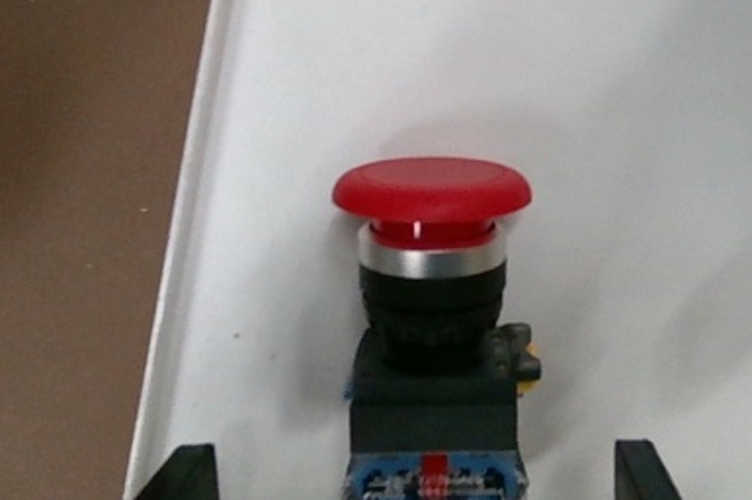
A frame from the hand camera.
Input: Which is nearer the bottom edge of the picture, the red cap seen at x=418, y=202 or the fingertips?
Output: The fingertips
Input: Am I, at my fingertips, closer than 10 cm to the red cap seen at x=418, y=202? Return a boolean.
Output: True
